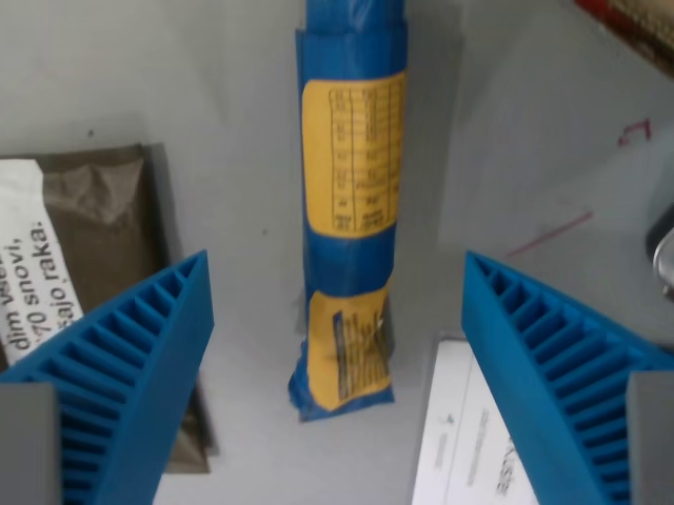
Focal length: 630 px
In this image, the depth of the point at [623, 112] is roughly 9 inches.
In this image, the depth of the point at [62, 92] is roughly 9 inches.
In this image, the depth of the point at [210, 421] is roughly 11 inches.
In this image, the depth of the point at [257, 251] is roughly 10 inches.
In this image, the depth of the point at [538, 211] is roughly 9 inches.
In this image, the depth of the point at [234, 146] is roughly 9 inches.
